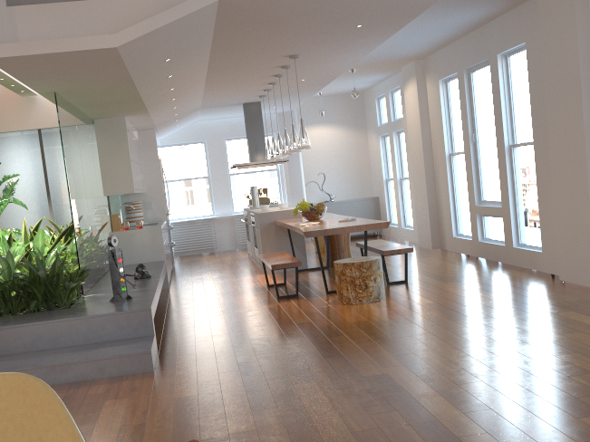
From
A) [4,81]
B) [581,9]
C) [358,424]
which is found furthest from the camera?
[4,81]

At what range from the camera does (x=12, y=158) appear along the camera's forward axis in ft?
35.5

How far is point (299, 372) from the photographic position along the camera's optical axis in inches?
201

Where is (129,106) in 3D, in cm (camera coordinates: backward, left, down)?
(-930, 190, -131)

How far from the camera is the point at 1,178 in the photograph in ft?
35.5

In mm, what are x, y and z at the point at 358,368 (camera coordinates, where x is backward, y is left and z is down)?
(-5059, -403, 935)

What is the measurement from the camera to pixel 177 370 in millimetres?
5558

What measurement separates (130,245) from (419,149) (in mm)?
4358

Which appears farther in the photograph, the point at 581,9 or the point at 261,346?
the point at 581,9

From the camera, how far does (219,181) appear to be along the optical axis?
51.2 feet

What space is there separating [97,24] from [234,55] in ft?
8.49

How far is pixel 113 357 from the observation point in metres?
5.59

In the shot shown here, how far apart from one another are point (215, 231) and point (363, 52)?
728 cm

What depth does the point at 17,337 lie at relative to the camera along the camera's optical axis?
6073mm

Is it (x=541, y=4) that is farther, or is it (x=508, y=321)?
(x=541, y=4)

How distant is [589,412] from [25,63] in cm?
443

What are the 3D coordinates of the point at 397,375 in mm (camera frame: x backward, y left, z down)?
(-4774, -614, 926)

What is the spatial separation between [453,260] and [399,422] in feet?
21.0

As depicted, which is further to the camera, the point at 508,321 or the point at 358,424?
the point at 508,321

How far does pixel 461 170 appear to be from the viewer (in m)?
10.6

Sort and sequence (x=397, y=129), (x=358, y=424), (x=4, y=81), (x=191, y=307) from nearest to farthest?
(x=358, y=424) → (x=191, y=307) → (x=4, y=81) → (x=397, y=129)

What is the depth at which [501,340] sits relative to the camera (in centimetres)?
540

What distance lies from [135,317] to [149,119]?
5.44 m
